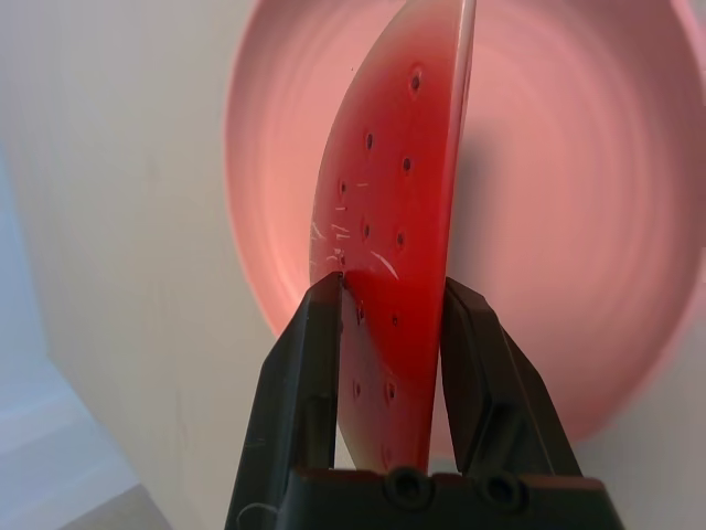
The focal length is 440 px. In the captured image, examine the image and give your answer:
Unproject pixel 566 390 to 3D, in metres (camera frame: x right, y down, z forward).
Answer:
(0.071, 0.041, 0.143)

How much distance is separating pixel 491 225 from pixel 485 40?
61mm

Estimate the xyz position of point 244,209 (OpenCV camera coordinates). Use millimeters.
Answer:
(-57, -31, 231)

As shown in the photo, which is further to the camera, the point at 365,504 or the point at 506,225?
the point at 506,225

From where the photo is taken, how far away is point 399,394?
108 millimetres

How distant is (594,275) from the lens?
0.440 ft

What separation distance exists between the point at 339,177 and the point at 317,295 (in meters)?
0.04

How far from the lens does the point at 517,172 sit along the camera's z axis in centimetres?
14.4

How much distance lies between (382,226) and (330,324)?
0.03 meters

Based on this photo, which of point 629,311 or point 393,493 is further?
point 629,311

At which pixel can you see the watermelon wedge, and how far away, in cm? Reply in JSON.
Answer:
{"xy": [397, 221], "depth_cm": 10.3}

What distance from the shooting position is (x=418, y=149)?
0.09 meters

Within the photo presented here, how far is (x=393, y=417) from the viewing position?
0.368 ft

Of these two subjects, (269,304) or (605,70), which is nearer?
(605,70)

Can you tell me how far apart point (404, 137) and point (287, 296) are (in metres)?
0.15

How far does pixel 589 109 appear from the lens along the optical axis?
0.413 ft

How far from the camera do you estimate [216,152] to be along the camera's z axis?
245 mm

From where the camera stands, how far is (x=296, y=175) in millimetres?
214
